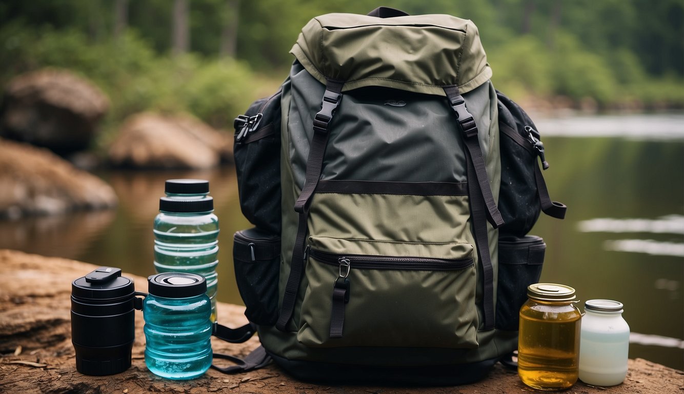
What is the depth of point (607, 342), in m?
1.95
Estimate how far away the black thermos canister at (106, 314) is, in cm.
194.2
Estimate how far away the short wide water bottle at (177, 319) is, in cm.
201.0
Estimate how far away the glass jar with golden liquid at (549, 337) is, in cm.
192.8
